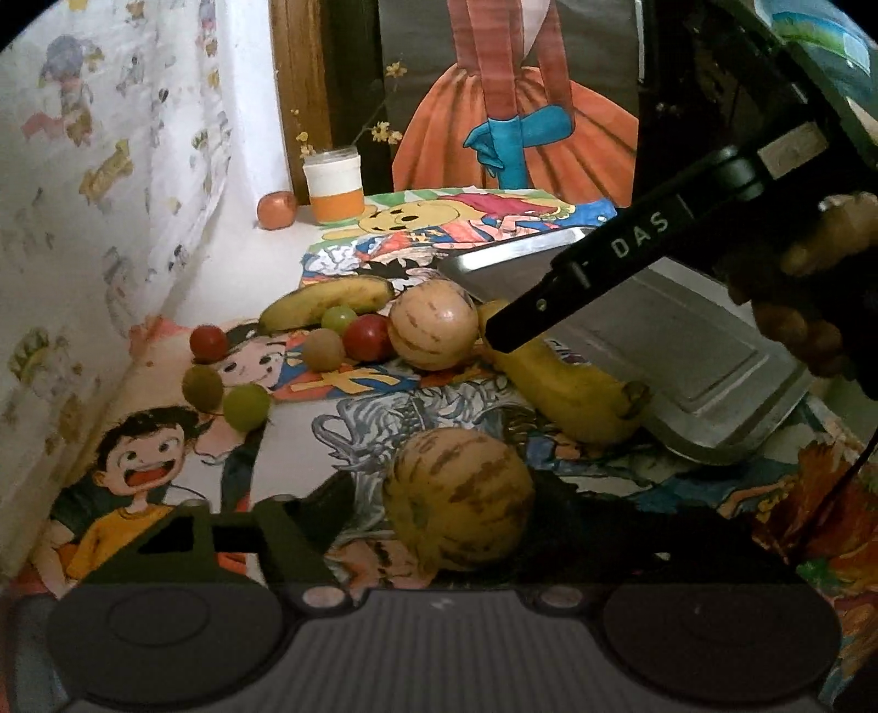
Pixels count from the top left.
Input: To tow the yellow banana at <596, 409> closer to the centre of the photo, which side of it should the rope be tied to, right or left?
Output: left
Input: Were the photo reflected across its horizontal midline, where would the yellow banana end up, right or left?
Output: right
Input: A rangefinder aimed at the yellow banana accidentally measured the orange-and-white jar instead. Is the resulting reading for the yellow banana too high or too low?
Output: too high
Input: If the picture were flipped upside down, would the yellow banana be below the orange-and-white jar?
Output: no
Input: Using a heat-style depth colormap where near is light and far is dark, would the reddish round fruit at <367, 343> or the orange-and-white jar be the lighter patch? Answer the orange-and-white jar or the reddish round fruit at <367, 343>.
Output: the reddish round fruit
